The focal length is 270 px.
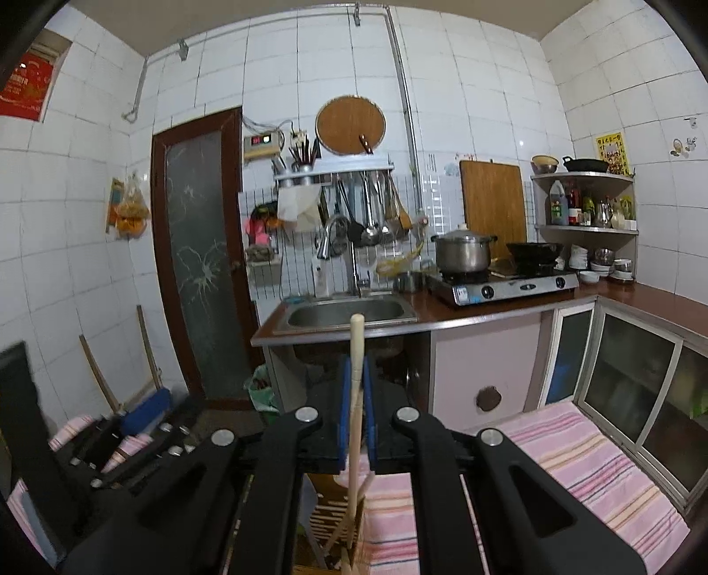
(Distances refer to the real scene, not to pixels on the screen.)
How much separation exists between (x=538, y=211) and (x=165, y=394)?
74.67 inches

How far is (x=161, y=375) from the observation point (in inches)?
59.38

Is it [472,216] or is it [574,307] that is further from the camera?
[472,216]

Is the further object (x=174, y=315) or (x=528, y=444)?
(x=174, y=315)

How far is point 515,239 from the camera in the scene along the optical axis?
4.621 feet

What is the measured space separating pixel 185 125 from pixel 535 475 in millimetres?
1897

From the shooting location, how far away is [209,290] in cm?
143.4

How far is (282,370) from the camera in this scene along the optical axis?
0.979m

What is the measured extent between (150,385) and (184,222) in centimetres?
111.0

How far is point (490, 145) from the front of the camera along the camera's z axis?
1324 mm

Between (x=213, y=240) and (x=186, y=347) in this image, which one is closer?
(x=213, y=240)

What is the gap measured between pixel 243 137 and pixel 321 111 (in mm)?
454

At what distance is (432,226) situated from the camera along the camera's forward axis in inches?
54.32

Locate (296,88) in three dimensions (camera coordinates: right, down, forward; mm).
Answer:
(-332, -1140, 1201)

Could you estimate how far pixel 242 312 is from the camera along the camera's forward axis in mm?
1454

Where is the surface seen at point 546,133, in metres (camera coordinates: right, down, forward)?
(1.333, -1.093, 1.313)

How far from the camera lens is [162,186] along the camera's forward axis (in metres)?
1.271
